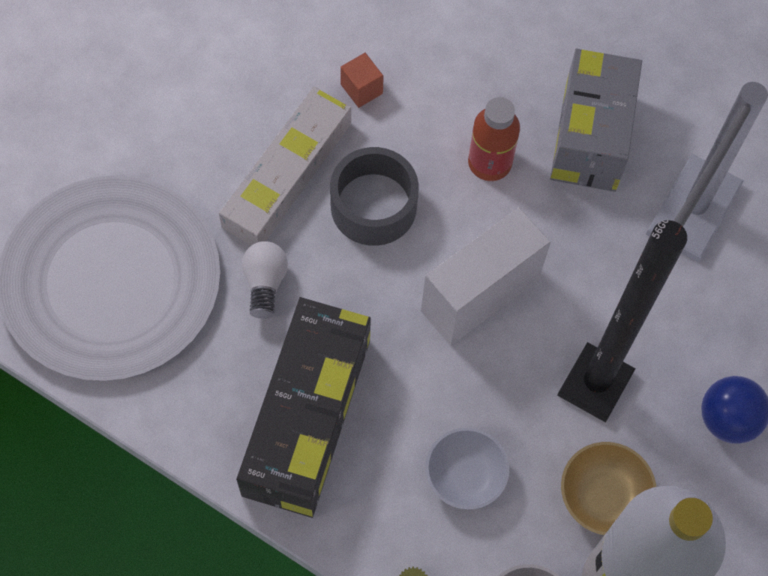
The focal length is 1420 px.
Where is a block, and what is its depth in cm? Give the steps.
Position in the image: (361, 79)
Endpoints: (350, 61), (373, 98)
Size in the image = sqrt((373 - 350)^2 + (98 - 61)^2) = 44 px
Real size: about 4.8 cm
Depth = focal length * real size / size in the image = 1420 * 4.8 / 44 = 154.9 cm
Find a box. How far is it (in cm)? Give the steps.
Position in the image: (596, 120)
Endpoints: (586, 186), (608, 54)
Size in the image = sqrt((608 - 586)^2 + (186 - 54)^2) = 134 px
Real size: about 14.0 cm
Depth = focal length * real size / size in the image = 1420 * 14.0 / 134 = 148.4 cm
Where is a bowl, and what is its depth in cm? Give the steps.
Position in the image: (603, 484)
Endpoints: (569, 512), (635, 451)
Size in the image = sqrt((635 - 569)^2 + (512 - 451)^2) = 90 px
Real size: about 8.9 cm
Depth = focal length * real size / size in the image = 1420 * 8.9 / 90 = 140.4 cm
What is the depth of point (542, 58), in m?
1.59
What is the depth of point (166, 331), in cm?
144.3
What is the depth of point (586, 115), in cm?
147.2
